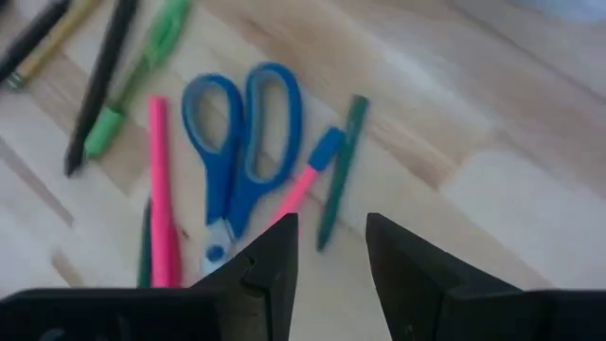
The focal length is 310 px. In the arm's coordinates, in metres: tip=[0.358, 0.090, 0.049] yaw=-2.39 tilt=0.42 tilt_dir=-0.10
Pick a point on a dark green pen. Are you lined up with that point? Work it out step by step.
Dark green pen: at (341, 165)
Going straight down, the gripper lands at: (355, 201)
Gap right in the picture ≈ -0.007 m
Gap up in the picture ≈ 0.020 m
Picture right, in the arm's axes = (cos(yaw), sin(yaw)) = (cos(-2.39), sin(-2.39)) = (-0.731, -0.683)
Picture up, in the arm's axes = (-sin(yaw), cos(yaw)) = (0.683, -0.731)
Move = gap right × picture right + gap up × picture up = -0.007 × (-0.731, -0.683) + 0.020 × (0.683, -0.731) = (0.019, -0.010) m
Goal = tip + move = (0.358, 0.090) + (0.019, -0.010) = (0.377, 0.080) m
Length of the move = √(0.019² + (-0.010)²) = 0.021 m
Lined up (within 0.02 m)? 0.021 ≥ 0.02, so no
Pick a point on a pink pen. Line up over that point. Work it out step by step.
Pink pen: at (162, 190)
Going straight down, the gripper lands at: (355, 201)
Gap right in the picture ≈ -0.123 m
Gap up in the picture ≈ 0.004 m
Picture right, in the arm's axes = (cos(yaw), sin(yaw)) = (cos(-2.39), sin(-2.39)) = (-0.731, -0.683)
Picture up, in the arm's axes = (-sin(yaw), cos(yaw)) = (0.683, -0.731)
Move = gap right × picture right + gap up × picture up = -0.123 × (-0.731, -0.683) + 0.004 × (0.683, -0.731) = (0.093, 0.081) m
Goal = tip + move = (0.358, 0.090) + (0.093, 0.081) = (0.451, 0.171) m
Length of the move = √(0.093² + 0.081²) = 0.123 m
Lined up before moving (within 0.02 m)? 0.123 ≥ 0.02, so no
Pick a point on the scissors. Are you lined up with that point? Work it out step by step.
Scissors: at (235, 156)
Going straight down, the gripper lands at: (355, 201)
Gap right in the picture ≈ -0.069 m
Gap up in the picture ≈ 0.025 m
Picture right, in the arm's axes = (cos(yaw), sin(yaw)) = (cos(-2.39), sin(-2.39)) = (-0.731, -0.683)
Picture up, in the arm's axes = (-sin(yaw), cos(yaw)) = (0.683, -0.731)
Move = gap right × picture right + gap up × picture up = -0.069 × (-0.731, -0.683) + 0.025 × (0.683, -0.731) = (0.068, 0.029) m
Goal = tip + move = (0.358, 0.090) + (0.068, 0.029) = (0.426, 0.119) m
Length of the move = √(0.068² + 0.029²) = 0.074 m
Lined up (within 0.02 m)? 0.074 ≥ 0.02, so no
